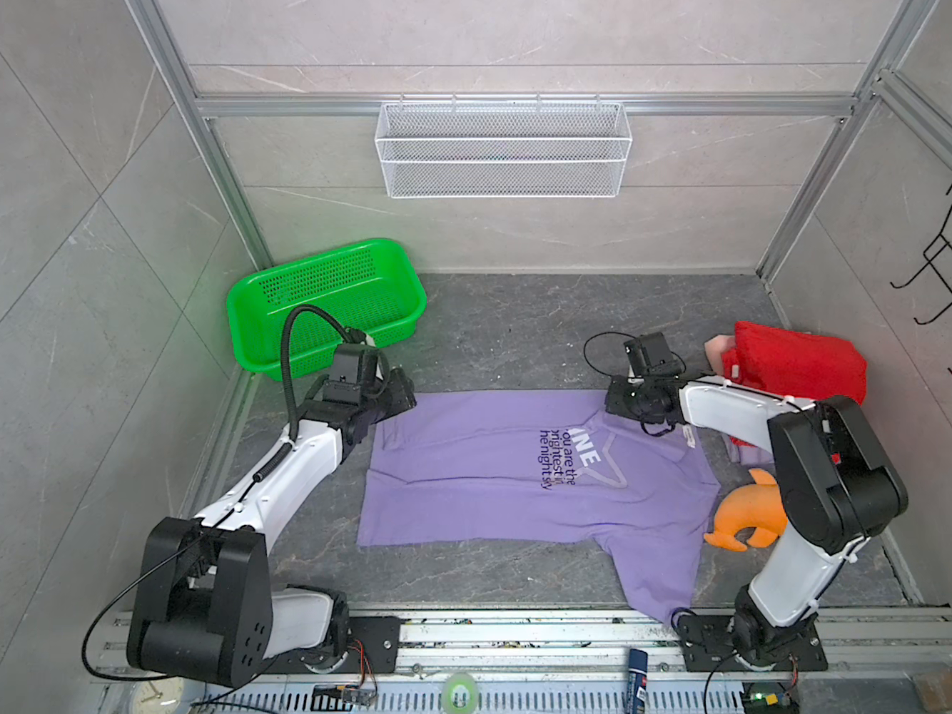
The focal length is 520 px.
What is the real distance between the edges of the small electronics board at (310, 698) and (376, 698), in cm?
11.2
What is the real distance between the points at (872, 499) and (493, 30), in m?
0.815
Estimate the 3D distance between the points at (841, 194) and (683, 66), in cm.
42.5
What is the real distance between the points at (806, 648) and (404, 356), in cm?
82.2
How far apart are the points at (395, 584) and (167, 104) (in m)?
0.884
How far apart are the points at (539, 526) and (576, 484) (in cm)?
9.8
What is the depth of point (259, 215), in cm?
113.4
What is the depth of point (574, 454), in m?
0.939
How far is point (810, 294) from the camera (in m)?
1.117
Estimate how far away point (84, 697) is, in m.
0.720
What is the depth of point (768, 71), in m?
0.905
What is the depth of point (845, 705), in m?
0.708
